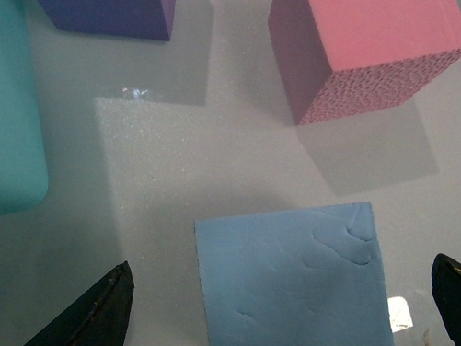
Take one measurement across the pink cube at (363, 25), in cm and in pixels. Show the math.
True span ≈ 8.5 cm
Edge pixels: (272, 44), (458, 6)
Span in the image = √((458 − 272)² + (44 − 6)²) = 190 px
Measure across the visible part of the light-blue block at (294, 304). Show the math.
True span ≈ 5.7 cm
Edge pixels: (206, 315), (386, 294)
Span in the image = √((386 − 206)² + (315 − 294)²) = 181 px
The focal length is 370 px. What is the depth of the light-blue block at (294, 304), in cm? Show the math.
Depth = focal length × true span / span in the image = 370 × 5.7 / 181 = 11.7 cm
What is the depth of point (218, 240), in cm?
11.7
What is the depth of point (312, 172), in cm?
19.0
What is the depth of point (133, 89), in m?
0.192
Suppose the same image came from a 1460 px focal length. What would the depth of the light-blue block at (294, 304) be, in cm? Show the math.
Depth = focal length × true span / span in the image = 1460 × 5.7 / 181 = 46.0 cm
